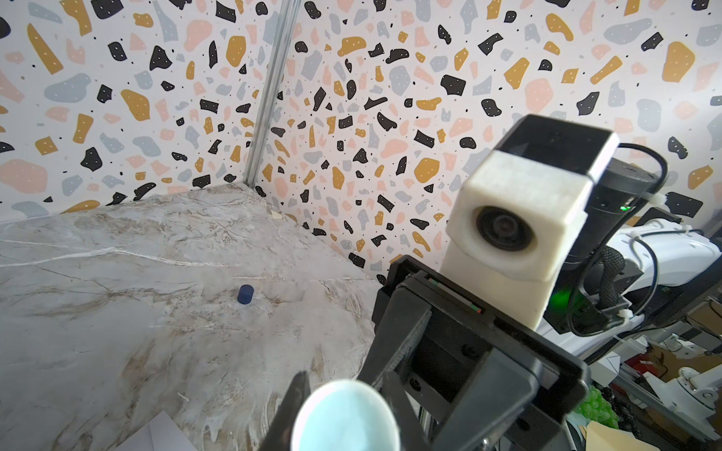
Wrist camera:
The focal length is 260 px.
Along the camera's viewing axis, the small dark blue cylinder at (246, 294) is 18.6 inches out.
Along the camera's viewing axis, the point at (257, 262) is 22.6 inches out.
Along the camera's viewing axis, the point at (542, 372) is 4.6 inches out.
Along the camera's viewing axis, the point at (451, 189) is 27.3 inches out.
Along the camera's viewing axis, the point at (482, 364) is 4.4 inches out.
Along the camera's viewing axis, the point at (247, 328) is 17.4 inches out.
